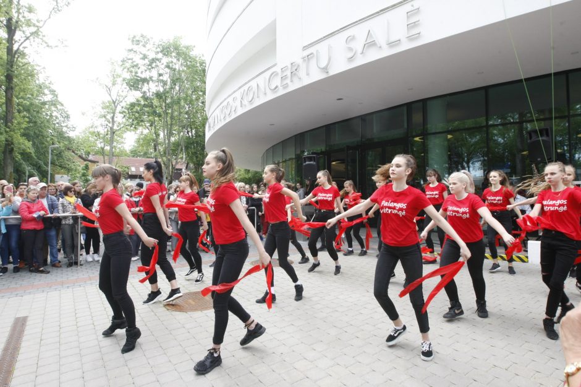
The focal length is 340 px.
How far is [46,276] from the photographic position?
24.7 feet

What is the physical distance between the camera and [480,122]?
11016 millimetres

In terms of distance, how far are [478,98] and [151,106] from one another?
21.9 m

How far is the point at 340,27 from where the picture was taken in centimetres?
883

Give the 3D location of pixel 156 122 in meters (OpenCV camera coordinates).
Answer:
(-10.28, -5.44, 26.02)

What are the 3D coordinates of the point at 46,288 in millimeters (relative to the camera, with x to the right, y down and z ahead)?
(-4638, 1806, 6453)

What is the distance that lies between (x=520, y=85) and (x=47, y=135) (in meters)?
37.7

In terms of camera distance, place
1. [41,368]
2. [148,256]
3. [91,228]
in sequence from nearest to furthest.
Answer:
[41,368]
[148,256]
[91,228]

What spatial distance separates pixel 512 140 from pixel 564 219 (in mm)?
7566

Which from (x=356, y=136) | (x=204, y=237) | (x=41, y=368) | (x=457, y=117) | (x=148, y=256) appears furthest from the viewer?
(x=356, y=136)

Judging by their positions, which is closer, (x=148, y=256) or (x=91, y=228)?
(x=148, y=256)

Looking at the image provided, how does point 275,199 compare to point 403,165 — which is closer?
point 403,165

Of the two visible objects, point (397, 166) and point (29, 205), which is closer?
point (397, 166)

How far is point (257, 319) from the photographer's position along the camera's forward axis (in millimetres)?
4602

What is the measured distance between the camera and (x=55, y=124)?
133 ft

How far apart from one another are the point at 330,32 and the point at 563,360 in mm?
8350

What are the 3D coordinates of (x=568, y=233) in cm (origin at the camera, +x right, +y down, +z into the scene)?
(324, 47, 397)

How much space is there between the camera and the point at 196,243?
6668 millimetres

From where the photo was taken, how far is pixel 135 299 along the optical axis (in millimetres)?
5637

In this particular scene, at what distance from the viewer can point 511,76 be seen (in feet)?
32.5

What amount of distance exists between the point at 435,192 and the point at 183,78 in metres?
23.1

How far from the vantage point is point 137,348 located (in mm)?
3818

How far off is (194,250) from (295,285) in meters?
2.33
